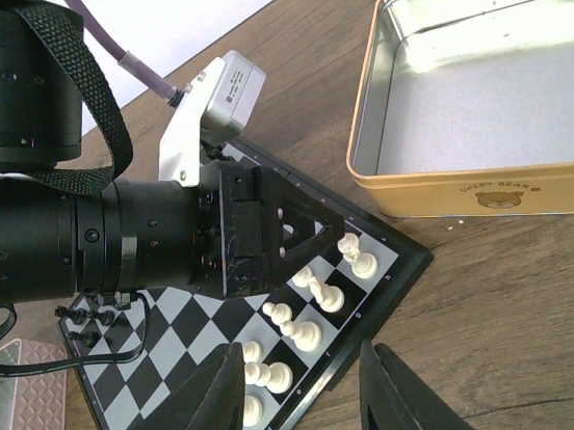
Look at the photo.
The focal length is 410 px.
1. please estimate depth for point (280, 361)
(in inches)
Approximately 11.0 inches.
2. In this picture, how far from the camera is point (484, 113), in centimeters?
Approximately 29.7 centimeters.
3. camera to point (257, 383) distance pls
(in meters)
Approximately 0.248 meters.
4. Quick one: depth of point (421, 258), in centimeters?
Approximately 26.2 centimeters.
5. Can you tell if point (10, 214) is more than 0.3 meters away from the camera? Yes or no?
No.
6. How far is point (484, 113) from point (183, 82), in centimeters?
Approximately 40.3 centimeters.
